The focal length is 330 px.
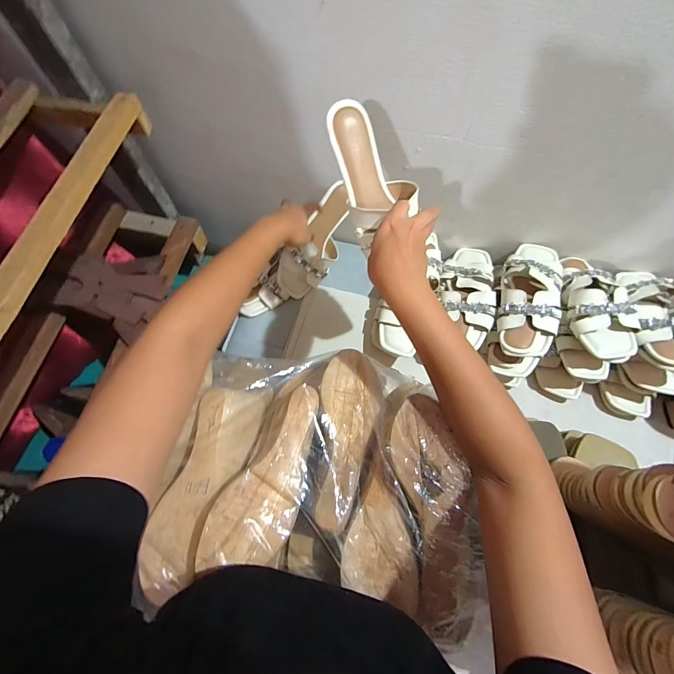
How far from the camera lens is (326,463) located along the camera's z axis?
1.169 ft

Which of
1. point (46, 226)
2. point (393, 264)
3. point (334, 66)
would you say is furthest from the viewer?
point (334, 66)

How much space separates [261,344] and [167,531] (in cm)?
38.0

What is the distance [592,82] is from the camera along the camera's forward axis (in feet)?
1.31

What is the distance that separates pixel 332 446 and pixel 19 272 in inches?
15.78

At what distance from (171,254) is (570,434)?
0.76 m

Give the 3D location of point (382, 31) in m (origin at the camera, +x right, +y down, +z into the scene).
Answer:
(0.055, -0.367, 0.397)

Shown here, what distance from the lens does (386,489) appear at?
1.170 ft

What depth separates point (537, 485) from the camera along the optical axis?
0.904 ft

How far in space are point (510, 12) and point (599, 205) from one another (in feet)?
1.09

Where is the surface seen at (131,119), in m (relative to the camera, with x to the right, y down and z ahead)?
(-0.301, -0.319, 0.486)

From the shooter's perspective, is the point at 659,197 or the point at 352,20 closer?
the point at 352,20

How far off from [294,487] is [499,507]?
188 millimetres

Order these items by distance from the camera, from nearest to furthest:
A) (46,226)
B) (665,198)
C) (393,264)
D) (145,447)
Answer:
(145,447) → (393,264) → (46,226) → (665,198)

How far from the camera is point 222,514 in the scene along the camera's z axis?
1.031 feet

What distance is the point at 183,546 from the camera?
325 mm

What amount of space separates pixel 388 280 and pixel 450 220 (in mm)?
374

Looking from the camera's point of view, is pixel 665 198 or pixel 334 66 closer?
pixel 334 66

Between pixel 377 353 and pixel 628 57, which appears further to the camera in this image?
pixel 377 353

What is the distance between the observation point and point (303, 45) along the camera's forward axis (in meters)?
0.43

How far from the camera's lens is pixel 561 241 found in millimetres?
615

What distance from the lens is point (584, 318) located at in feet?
1.78

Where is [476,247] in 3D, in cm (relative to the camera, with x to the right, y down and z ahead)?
(28.9, -18.6, 68.7)
